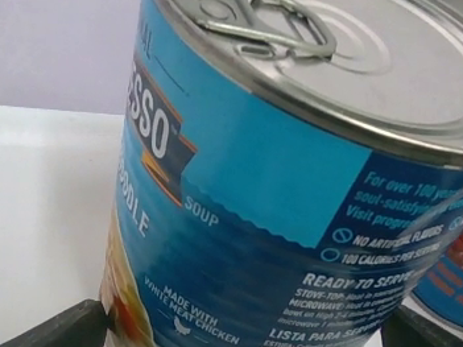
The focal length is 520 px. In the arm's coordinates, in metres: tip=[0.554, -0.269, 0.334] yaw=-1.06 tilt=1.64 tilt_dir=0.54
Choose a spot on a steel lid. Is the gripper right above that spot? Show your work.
Steel lid: at (331, 27)
Where the gripper would land: (238, 316)
Error right in the image: about -0.009 m (measured in the arm's xy plane; from this camera angle, the point appears right of the landing spot)
Error up in the image: about 0.006 m
Image right, in the arm's axes = (cos(yaw), sin(yaw)) = (cos(-1.06), sin(-1.06)) = (0.489, -0.872)
Image up, in the arm's axes = (-sin(yaw), cos(yaw)) = (0.872, 0.489)
Move = error right * image right + error up * image up = -0.009 * (0.489, -0.872) + 0.006 * (0.872, 0.489) = (0.001, 0.011) m
New position = tip + move = (0.554, -0.269) + (0.001, 0.011) = (0.555, -0.258) m
Distance to move = sqrt(0.001^2 + 0.011^2) = 0.011 m
Lined up (within 0.02 m)? 0.011 < 0.02, so yes
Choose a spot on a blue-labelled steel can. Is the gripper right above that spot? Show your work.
Blue-labelled steel can: at (331, 107)
Where the gripper would land: (238, 316)
Error right in the image: about -0.013 m (measured in the arm's xy plane; from this camera angle, the point appears right of the landing spot)
Error up in the image: about -0.025 m (measured in the arm's xy plane; from this camera angle, the point appears above the landing spot)
Image right, in the arm's axes = (cos(yaw), sin(yaw)) = (cos(-1.06), sin(-1.06)) = (0.489, -0.872)
Image up, in the arm's axes = (-sin(yaw), cos(yaw)) = (0.872, 0.489)
Move = error right * image right + error up * image up = -0.013 * (0.489, -0.872) + (-0.025) * (0.872, 0.489) = (-0.028, -0.001) m
New position = tip + move = (0.554, -0.269) + (-0.028, -0.001) = (0.526, -0.270) m
Distance to move = sqrt((-0.028)^2 + (-0.001)^2) = 0.028 m
Lined up (within 0.02 m)? 0.028 >= 0.02, so no
